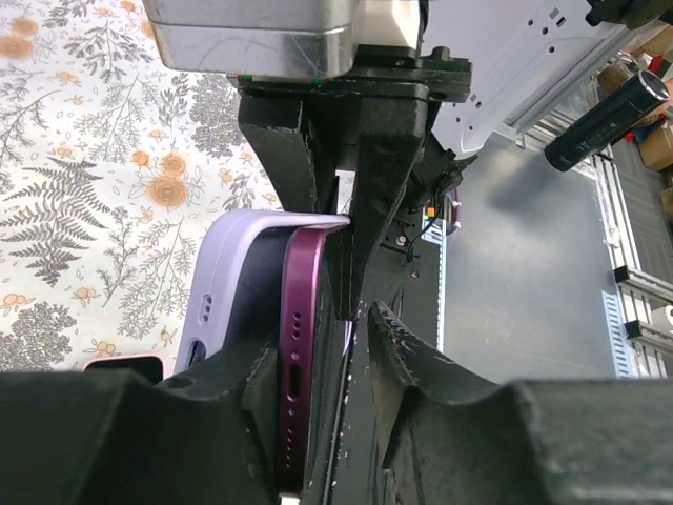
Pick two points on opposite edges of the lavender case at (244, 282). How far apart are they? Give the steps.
Actual size ≈ 2.4 cm
Opposite edges: (201, 245), (272, 305)
Size in pixels = √((272 - 201)² + (305 - 245)²) = 93 px
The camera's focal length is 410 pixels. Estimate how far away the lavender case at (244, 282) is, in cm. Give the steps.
Distance from the camera = focal length × actual size / size in pixels = 410 × 2.4 / 93 = 10.6 cm
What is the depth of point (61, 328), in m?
0.40
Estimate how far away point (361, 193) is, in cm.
15.7
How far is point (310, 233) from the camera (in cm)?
10.1
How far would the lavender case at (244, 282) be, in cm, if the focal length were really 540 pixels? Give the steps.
Distance from the camera = focal length × actual size / size in pixels = 540 × 2.4 / 93 = 13.9 cm
